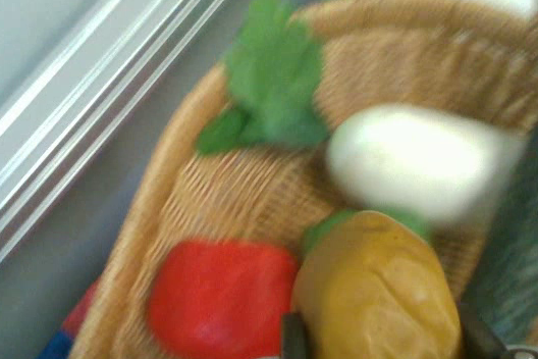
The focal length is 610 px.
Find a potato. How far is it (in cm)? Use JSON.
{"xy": [382, 332], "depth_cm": 16.0}
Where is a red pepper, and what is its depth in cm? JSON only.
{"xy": [219, 302], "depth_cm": 29.1}
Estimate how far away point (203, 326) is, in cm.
28.9
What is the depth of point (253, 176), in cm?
37.4
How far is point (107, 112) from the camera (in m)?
0.51
